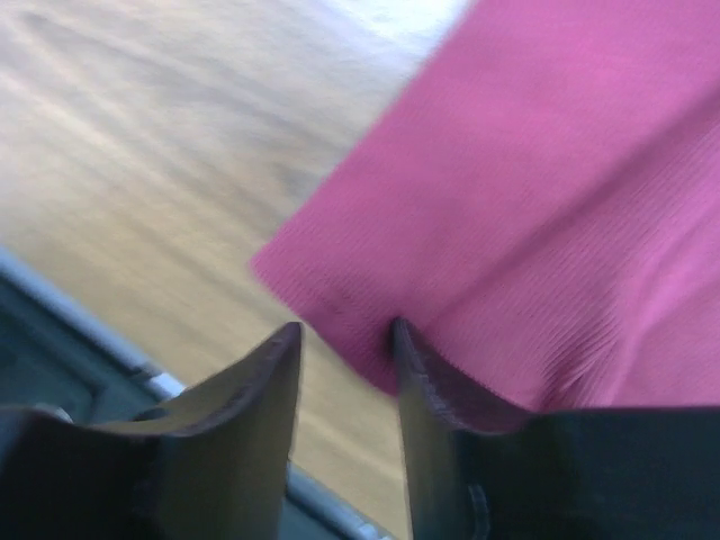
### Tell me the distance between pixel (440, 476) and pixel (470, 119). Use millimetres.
Measured point to point, pixel (440, 476) and pixel (470, 119) are 105 millimetres apart.

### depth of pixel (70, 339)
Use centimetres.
In camera coordinates, pixel (70, 339) has a depth of 21.8 centimetres.

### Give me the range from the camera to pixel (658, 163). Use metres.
From the lens, pixel (658, 163) is about 0.121 metres away.

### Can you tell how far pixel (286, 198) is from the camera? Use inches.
Measured from the camera, pixel (286, 198) is 6.2 inches away.

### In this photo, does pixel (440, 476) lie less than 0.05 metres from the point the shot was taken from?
No.

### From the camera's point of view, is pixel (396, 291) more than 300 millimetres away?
No.

